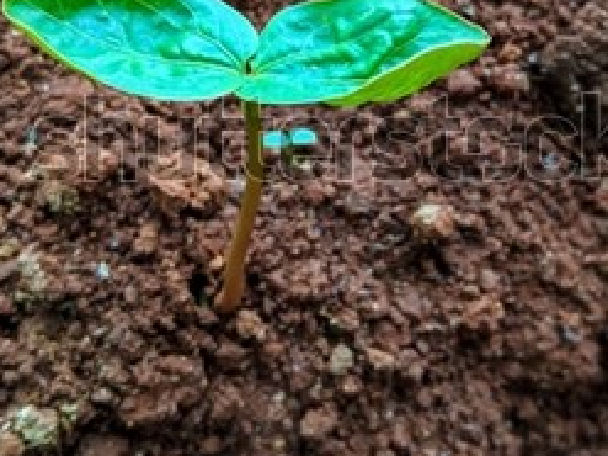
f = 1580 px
Input: The green seedling at (235, 55) is how far from the camera? (in cm) Reply in plain English.
Output: From where the picture was taken, the green seedling at (235, 55) is about 24.1 centimetres away.
Input: What's the depth to the brown stem at (244, 213)? (in cm) Reply in plain English.
Output: The brown stem at (244, 213) lies at roughly 25.1 centimetres from the camera.
Input: Give me the range from the camera to the green leaf at (136, 33). (in cm) Reply in plain English.
Output: The distance between the lens and the green leaf at (136, 33) is 23.7 centimetres.
Input: Give me the depth of the point at (532, 277). (in cm) Reply in plain English.
Output: The point at (532, 277) appears at a camera distance of 28.9 centimetres.
Input: The brown stem at (244, 213) from the green leaf at (136, 33), distance? (in cm) Reply in plain English.
Output: The direct distance between the brown stem at (244, 213) and the green leaf at (136, 33) works out to 3.4 centimetres.
Input: Camera-to-point at (82, 242) range? (in cm) Reply in plain English.
Output: The distance from the camera to the point at (82, 242) comes out to 27.4 centimetres.
Input: How far is the point at (446, 289) from where the picture was taken? (in cm) Reply in plain English.
Output: From the lens, the point at (446, 289) is about 28.6 centimetres away.
Input: Is it more than 50 centimetres from the camera to the point at (528, 13)? Yes or no?
Output: No.
